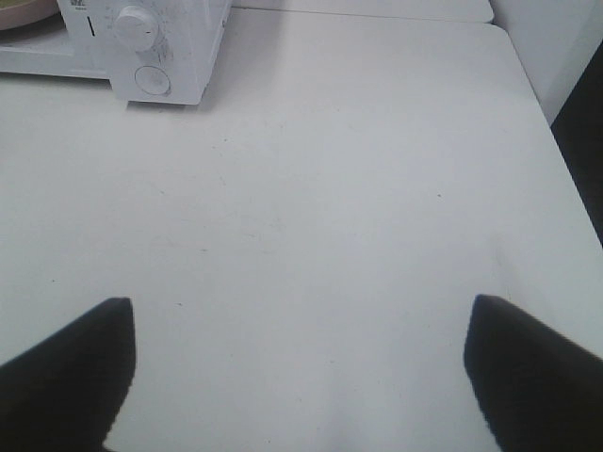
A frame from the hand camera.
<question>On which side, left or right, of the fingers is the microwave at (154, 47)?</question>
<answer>That's left.</answer>
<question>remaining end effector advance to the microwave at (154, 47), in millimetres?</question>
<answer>394 millimetres more.</answer>
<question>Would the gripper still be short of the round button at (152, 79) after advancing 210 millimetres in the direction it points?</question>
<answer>yep</answer>
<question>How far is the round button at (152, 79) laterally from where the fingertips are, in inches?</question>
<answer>About 5.8 inches left, I think.</answer>
